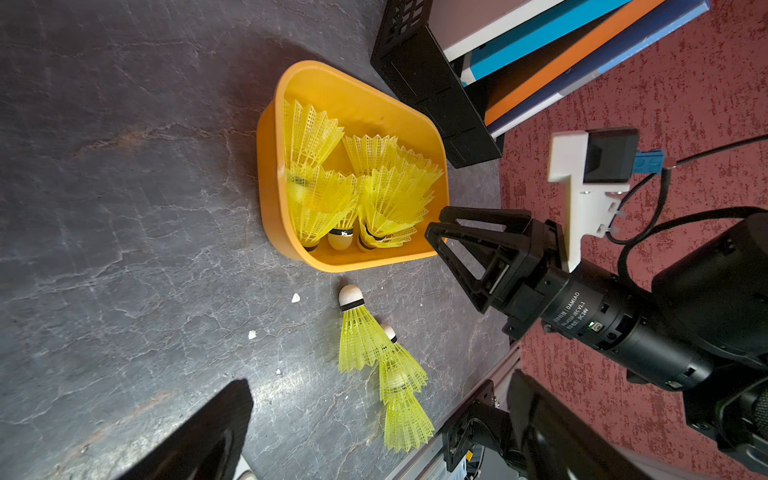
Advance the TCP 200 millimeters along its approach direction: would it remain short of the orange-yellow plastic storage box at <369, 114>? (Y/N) Y
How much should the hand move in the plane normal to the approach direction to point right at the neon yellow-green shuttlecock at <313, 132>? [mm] 57 left and 59 up
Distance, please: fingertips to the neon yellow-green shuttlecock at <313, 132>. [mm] 200
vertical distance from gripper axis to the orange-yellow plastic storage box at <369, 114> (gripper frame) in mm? 67 up
